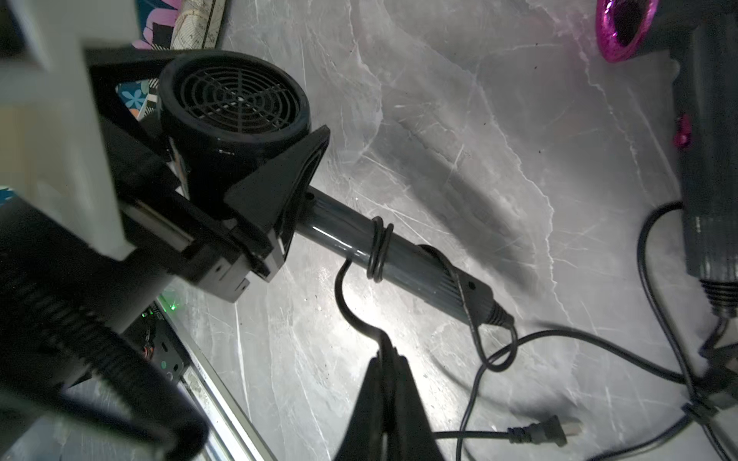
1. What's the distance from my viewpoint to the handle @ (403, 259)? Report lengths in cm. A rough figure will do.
18
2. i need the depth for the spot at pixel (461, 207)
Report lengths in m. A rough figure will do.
0.26
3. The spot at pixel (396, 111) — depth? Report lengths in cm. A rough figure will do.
29
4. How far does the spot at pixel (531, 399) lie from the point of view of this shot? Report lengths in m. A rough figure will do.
0.24
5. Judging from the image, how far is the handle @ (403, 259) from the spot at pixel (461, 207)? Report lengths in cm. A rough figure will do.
11
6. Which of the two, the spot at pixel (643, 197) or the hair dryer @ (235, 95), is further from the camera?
spot at pixel (643, 197)
